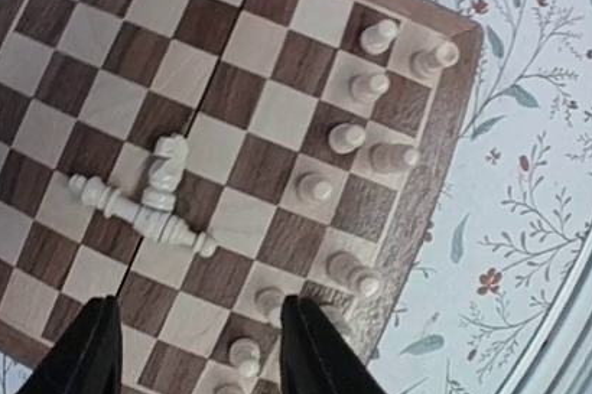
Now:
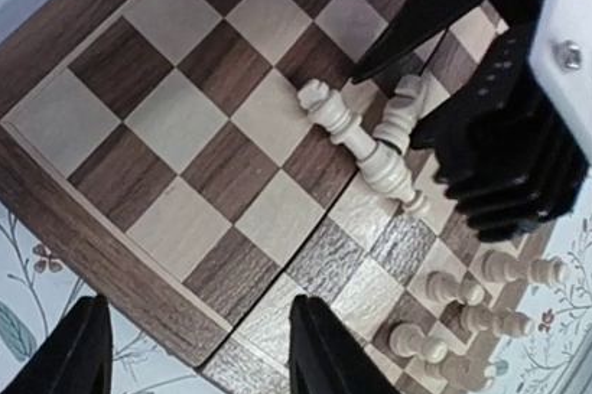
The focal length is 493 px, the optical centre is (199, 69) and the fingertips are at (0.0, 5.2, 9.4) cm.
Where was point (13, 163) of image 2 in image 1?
out of view
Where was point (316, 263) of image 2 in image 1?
[134, 305]
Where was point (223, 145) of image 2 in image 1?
[35, 238]
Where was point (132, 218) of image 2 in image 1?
out of view
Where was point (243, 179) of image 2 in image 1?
[56, 258]
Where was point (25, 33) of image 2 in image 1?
out of view
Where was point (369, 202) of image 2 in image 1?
[165, 250]
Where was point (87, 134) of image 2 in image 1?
out of view
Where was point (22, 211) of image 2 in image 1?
out of view
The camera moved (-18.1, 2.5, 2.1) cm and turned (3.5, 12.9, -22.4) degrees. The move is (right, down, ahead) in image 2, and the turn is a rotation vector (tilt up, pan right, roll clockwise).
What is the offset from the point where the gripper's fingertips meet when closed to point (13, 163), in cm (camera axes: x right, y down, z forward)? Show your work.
In image 1: out of view, so can't triangulate
Depth ≈ 17.0 cm
Right of the camera ≈ -6.8 cm
Down from the camera ≈ 3.5 cm
Offset = (right, down, depth) − fingertips = (-6.8, 3.5, 17.0) − (0.0, 5.2, 9.4) = (-6.8, -1.7, 7.6) cm
Would the fingertips close on that exact spot? no
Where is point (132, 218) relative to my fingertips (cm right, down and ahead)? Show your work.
In image 1: out of view, so can't triangulate
Depth ≈ 17.7 cm
Right of the camera ≈ -2.5 cm
Down from the camera ≈ 5.6 cm
Offset = (right, down, depth) − fingertips = (-2.5, 5.6, 17.7) − (0.0, 5.2, 9.4) = (-2.5, 0.4, 8.3) cm
Would the fingertips close on that exact spot? no
